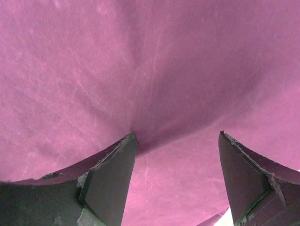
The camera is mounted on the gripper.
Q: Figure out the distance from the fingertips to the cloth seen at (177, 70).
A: Something like 4.9 centimeters.
